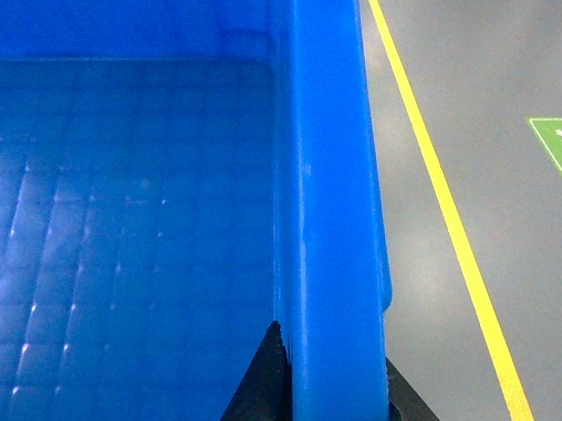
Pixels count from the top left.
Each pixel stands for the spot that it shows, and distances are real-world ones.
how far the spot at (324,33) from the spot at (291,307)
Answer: 61 mm
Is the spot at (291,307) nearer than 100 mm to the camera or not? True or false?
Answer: true
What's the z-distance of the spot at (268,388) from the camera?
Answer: 71 mm
